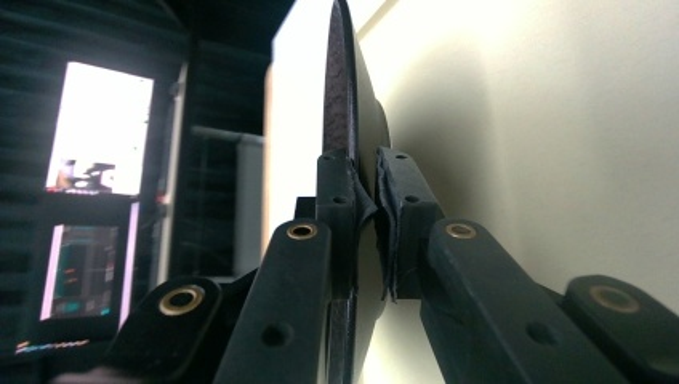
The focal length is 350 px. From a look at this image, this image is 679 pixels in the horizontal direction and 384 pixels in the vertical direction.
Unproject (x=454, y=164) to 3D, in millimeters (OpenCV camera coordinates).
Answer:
(76, -19, 231)

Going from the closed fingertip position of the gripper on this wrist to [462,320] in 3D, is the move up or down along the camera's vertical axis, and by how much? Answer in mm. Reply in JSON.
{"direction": "down", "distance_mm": 29}

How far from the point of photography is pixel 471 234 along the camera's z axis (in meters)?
0.078

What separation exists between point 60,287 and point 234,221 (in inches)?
29.97

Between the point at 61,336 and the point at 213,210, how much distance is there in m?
0.792

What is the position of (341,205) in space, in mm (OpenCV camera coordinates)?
(1, 3, 87)

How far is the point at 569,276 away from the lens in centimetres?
16.1

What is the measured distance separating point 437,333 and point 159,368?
0.184ft

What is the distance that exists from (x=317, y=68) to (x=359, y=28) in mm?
95

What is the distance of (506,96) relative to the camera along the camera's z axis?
0.201m

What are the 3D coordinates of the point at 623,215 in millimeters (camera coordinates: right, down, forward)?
(119, 10, 145)

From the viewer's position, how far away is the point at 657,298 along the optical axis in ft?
0.437

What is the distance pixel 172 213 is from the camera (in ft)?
4.047

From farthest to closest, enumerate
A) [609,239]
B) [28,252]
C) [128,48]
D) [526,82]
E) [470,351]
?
[128,48]
[28,252]
[526,82]
[609,239]
[470,351]

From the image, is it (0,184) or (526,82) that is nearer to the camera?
(526,82)

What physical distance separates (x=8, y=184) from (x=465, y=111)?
1.897 m

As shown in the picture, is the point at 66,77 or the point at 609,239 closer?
the point at 609,239

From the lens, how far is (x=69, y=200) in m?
1.502

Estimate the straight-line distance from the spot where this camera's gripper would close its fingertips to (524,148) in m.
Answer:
0.126

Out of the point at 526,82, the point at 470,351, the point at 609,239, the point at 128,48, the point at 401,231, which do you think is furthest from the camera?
the point at 128,48

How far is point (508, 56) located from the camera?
0.203 meters

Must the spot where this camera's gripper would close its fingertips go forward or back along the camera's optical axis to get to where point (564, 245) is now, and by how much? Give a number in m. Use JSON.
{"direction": "forward", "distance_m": 0.057}

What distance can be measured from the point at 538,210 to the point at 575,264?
3.1 centimetres

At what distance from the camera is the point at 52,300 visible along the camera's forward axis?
1426 mm

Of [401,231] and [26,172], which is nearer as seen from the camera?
[401,231]

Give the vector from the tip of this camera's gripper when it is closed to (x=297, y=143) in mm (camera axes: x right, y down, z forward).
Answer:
(-64, -63, 373)

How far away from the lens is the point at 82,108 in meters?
1.560
